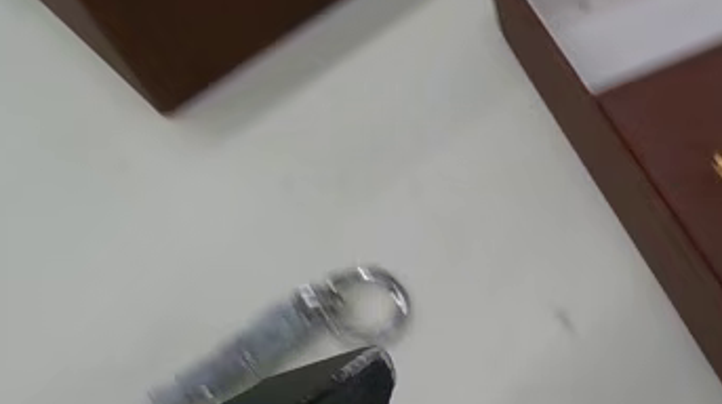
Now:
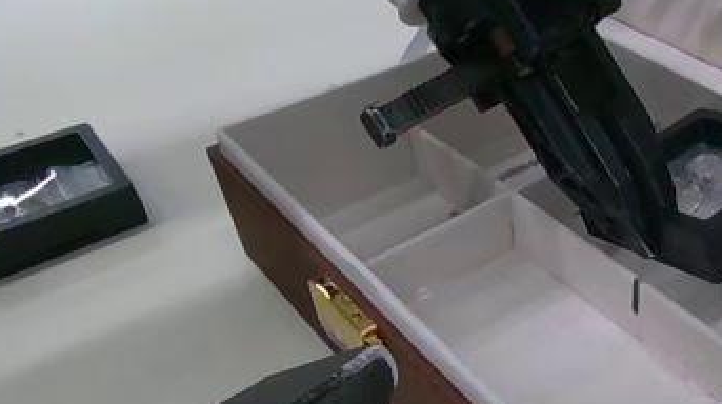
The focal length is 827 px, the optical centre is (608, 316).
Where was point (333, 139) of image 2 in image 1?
out of view
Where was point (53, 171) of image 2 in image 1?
out of view
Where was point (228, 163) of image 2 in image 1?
out of view
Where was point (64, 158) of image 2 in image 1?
out of view
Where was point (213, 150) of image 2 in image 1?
out of view
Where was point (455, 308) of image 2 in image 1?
out of view
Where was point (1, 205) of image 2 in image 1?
out of view
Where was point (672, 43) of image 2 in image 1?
out of view
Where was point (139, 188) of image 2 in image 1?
out of view
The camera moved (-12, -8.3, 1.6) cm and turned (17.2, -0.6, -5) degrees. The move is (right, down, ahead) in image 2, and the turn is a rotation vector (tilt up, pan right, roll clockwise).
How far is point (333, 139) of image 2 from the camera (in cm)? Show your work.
Same point in image 1: out of view, so can't triangulate
Depth ≈ 33.1 cm
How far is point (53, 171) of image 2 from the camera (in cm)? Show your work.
Same point in image 1: out of view, so can't triangulate
Depth ≈ 38.2 cm
